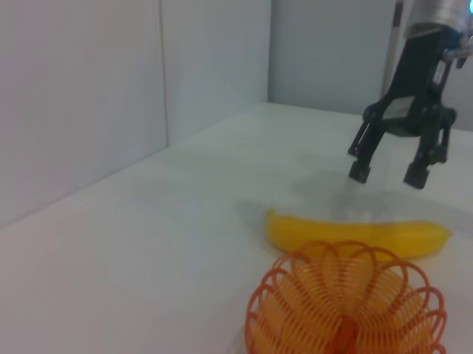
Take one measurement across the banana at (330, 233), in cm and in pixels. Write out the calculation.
Real size ≈ 17.5 cm
Opposite edges: (267, 229), (445, 242)
Size in the image = √((445 − 267)² + (242 − 229)²) = 178 px
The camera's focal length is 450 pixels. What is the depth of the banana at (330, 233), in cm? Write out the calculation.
Depth = focal length × real size ÷ size in the image = 450 × 17.5 ÷ 178 = 44.2 cm
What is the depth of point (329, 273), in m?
0.374
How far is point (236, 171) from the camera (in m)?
0.637
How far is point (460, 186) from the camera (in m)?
0.602
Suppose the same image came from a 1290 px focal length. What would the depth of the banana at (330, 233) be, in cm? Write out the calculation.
Depth = focal length × real size ÷ size in the image = 1290 × 17.5 ÷ 178 = 126.8 cm
